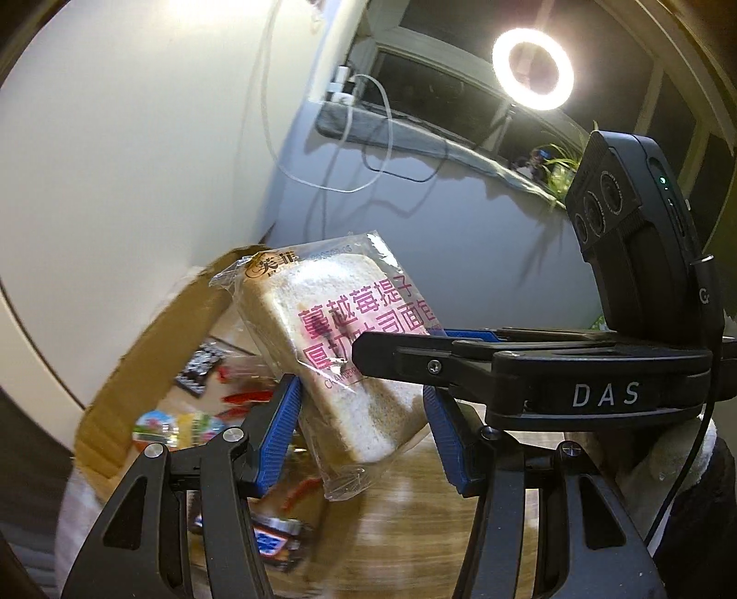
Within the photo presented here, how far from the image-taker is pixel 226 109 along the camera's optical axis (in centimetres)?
24.6

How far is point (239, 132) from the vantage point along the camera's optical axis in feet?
1.006

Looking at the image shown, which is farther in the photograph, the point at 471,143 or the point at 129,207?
the point at 471,143

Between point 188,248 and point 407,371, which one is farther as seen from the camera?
point 188,248

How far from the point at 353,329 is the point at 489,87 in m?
1.443

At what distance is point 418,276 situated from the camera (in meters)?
0.769

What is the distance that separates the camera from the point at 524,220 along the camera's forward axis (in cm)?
63.0

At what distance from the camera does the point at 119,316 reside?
186 millimetres

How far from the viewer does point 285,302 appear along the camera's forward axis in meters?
0.121

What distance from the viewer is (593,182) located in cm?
9.0

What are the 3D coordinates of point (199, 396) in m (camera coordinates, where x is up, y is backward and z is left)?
(-0.074, -0.197, 0.135)

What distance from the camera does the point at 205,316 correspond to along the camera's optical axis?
0.763ft

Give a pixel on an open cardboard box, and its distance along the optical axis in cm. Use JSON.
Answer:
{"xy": [152, 340], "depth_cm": 16.5}

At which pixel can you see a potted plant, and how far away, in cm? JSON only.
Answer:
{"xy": [559, 165], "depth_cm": 54.6}

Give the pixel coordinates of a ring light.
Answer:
(531, 69)

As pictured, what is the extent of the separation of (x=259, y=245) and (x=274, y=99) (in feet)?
0.963

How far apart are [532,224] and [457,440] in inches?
29.30

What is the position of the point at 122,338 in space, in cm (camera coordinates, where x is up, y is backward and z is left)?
(-3.0, -19.6, 22.9)

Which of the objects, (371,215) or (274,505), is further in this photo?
(371,215)

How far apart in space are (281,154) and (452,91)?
3.391ft
